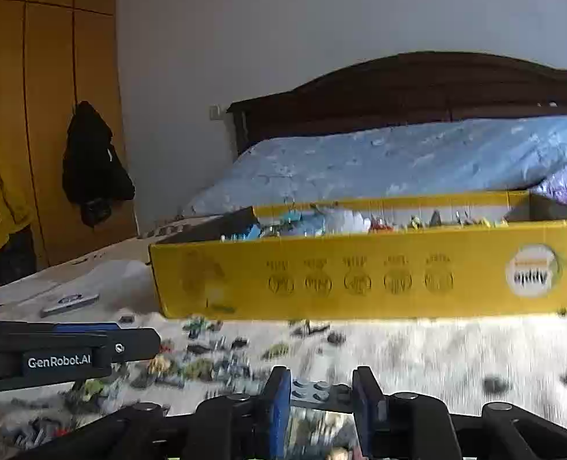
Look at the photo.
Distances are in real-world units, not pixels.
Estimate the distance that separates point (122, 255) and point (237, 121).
Just about 152.6 centimeters.
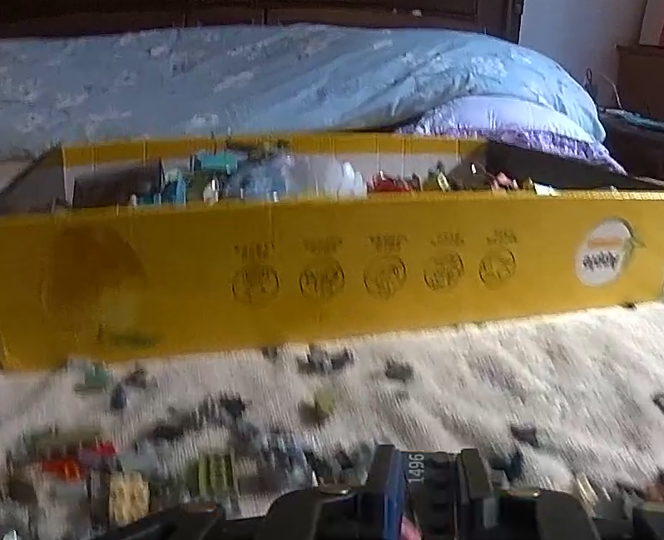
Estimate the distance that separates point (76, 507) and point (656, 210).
Just about 44.1 centimeters.
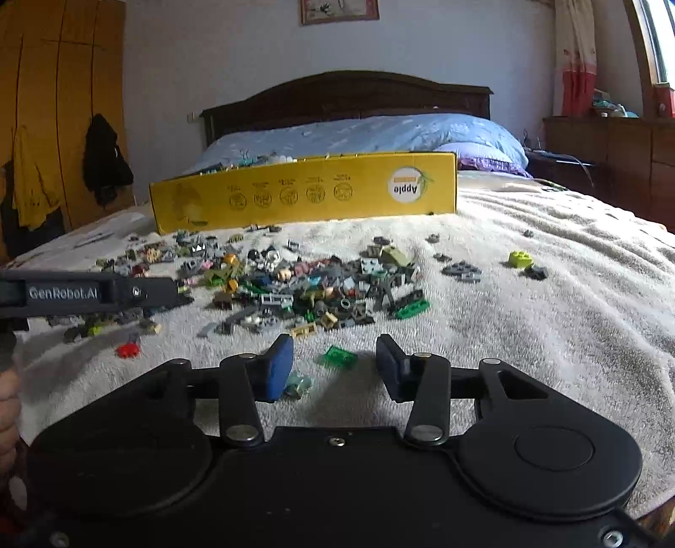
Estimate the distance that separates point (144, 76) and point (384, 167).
Just about 288.0 centimeters.
